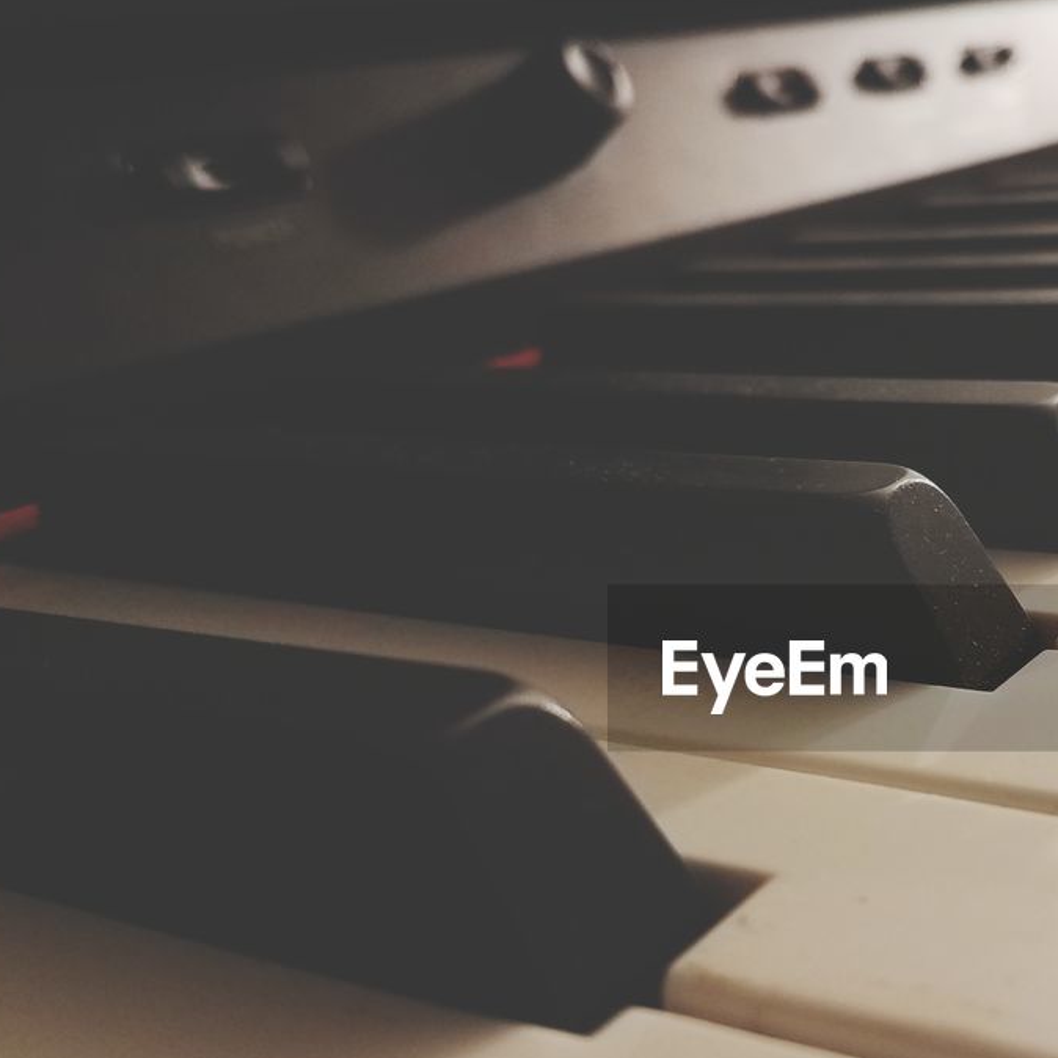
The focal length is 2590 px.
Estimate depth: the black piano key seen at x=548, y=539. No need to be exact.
21 centimeters
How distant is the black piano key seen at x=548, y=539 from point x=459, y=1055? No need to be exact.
6 centimeters
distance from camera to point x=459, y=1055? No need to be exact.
15 centimeters
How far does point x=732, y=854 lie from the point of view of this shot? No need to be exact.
17 centimeters
